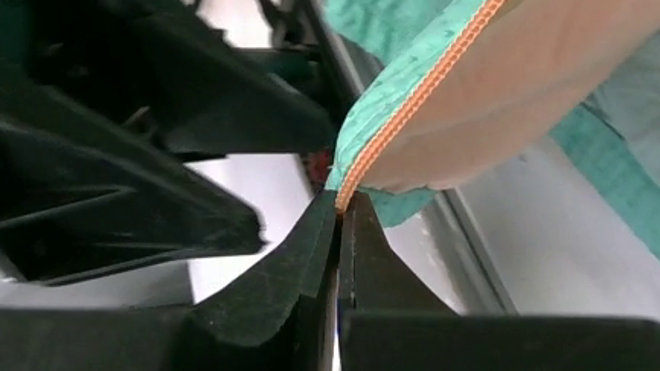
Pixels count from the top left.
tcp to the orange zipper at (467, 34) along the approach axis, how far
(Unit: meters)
Looks like 0.018 m.
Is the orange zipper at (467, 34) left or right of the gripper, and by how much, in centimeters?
That's 2.7 cm to the right.
